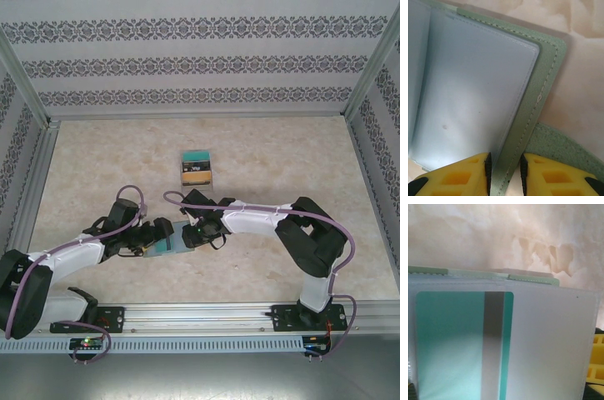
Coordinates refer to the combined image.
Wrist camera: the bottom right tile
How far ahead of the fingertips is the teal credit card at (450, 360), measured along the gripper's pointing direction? 1.3 centimeters ahead.
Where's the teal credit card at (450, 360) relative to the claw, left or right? That's left.
